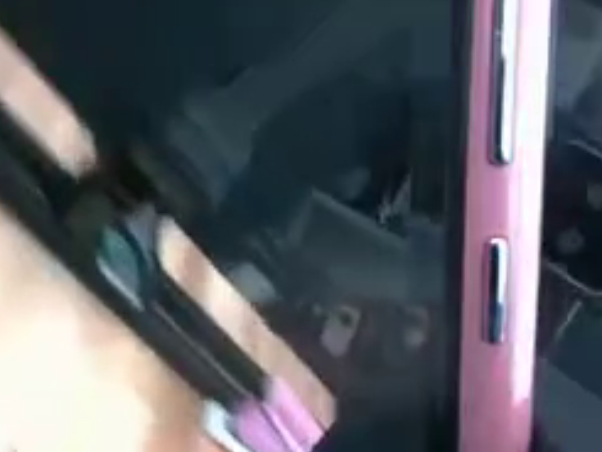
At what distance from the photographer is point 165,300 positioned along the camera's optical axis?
0.68 meters

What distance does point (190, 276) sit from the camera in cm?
74.5

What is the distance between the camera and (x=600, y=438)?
7.3 centimetres

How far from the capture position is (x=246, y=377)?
28.89 inches

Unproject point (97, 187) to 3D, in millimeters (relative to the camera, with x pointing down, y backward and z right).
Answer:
(-28, -616, -151)

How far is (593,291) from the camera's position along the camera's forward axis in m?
0.27

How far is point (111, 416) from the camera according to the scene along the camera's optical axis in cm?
58.3

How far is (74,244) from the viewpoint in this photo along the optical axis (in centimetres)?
61.7

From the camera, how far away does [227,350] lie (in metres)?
0.73

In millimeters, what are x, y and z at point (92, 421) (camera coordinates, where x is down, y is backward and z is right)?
(135, -564, -143)

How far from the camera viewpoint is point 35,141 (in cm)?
64.0

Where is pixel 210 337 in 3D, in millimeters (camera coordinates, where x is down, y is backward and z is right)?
(100, -717, -79)
